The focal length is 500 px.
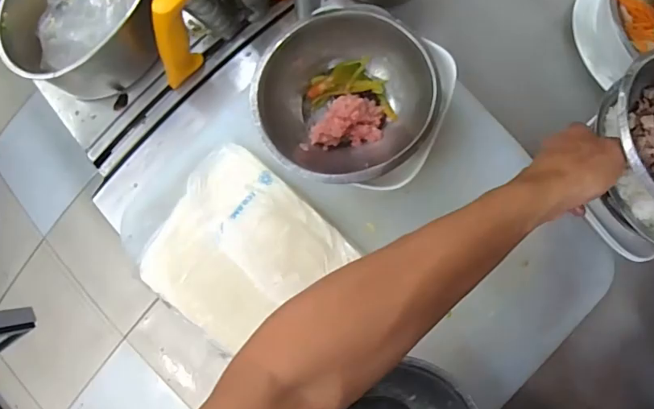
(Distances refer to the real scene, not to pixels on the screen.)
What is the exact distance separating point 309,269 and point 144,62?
28.7 cm

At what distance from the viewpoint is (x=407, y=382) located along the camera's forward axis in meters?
0.414

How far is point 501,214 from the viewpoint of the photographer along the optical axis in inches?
12.40

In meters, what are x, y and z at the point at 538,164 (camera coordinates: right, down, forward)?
(0.155, -0.033, 0.342)

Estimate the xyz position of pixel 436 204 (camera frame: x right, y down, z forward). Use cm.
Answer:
(10.5, -0.1, 46.8)

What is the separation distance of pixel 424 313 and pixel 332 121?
0.200 meters

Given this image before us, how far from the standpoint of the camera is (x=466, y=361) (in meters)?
0.426

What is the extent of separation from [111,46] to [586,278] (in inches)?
20.12

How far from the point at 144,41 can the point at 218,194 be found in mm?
186

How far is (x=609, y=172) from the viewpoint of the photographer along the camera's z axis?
1.074ft

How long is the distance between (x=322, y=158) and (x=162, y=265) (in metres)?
0.176

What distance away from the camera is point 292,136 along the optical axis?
436mm

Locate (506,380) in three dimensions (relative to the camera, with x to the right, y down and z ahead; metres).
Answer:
(0.170, 0.166, 0.427)

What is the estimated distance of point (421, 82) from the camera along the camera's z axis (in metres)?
0.410

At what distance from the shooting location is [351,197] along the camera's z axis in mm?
453

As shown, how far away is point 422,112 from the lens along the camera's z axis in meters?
0.410

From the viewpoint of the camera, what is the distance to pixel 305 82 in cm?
45.1
